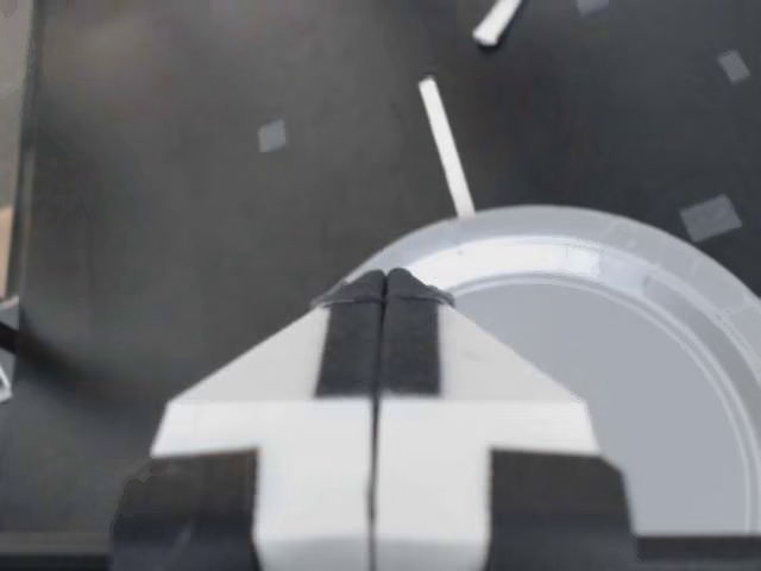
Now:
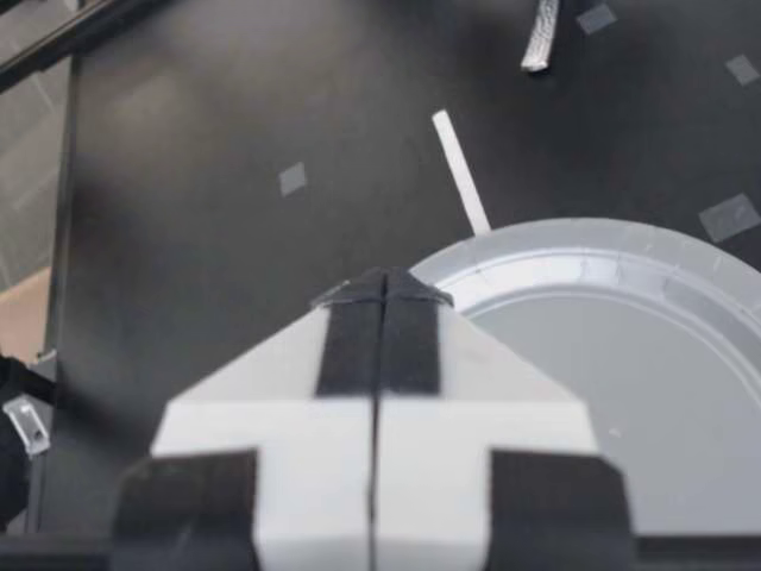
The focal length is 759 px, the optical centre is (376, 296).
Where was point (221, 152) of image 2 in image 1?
[197, 101]
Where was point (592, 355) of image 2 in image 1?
[569, 345]
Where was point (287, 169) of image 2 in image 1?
[266, 125]
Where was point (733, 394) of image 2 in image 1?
[701, 394]
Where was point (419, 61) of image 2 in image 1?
[408, 23]
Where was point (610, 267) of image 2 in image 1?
[592, 259]
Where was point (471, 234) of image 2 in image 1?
[454, 214]
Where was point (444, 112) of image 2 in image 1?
[431, 81]
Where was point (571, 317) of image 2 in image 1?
[550, 305]
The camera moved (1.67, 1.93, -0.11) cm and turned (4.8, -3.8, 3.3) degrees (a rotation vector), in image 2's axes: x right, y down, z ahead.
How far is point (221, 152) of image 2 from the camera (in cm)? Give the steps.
Same point in image 1: (197, 101)
Lens distortion: small
Corrected for the turn = (197, 101) rotated by (-4.8, 3.8, -3.3) degrees = (243, 178)
Shift in y = 178 - 152 = 26 px
Pixels from centre = 178 - 296 = -118 px
Depth = (focal length * move down - pixels from centre * move ahead) / shift = (759 * 1.93 - (-118) * (-0.11)) / 26 = (1464.87 - 12.98) / 26 = 1451.89 / 26 = 55.8 cm
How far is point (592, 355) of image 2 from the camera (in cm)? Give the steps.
Same point in image 1: (569, 345)
Lens distortion: small
Corrected for the turn = (569, 345) rotated by (-4.8, 3.8, -3.3) degrees = (630, 398)
Shift in y = 398 - 355 = 43 px
Pixels from centre = 398 - 296 = 102 px
Depth = (focal length * move down - pixels from centre * move ahead) / shift = (759 * 1.93 - 102 * (-0.11)) / 43 = (1464.87 - (-11.22)) / 43 = 1476.09 / 43 = 34.3 cm
